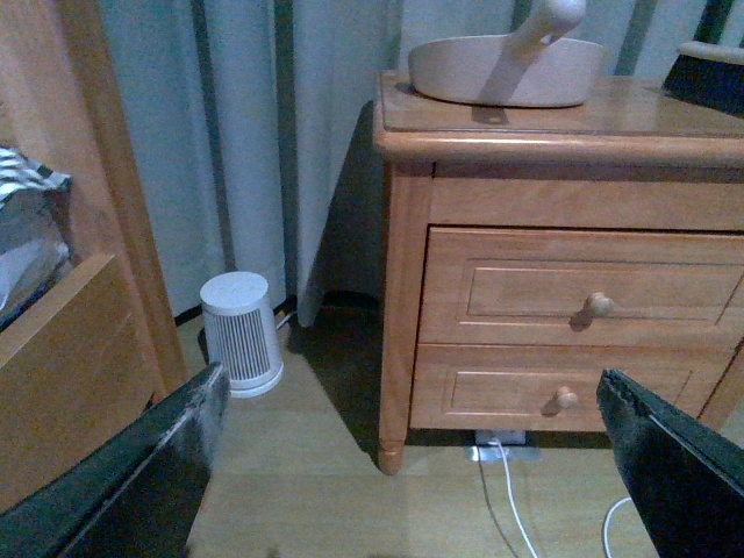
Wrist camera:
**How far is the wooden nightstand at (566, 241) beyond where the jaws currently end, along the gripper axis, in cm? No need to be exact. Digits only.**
33

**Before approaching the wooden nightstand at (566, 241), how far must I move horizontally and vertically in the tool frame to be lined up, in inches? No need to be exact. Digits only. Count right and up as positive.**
7, -5

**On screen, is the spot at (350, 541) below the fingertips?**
yes

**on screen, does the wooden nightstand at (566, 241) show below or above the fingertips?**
above

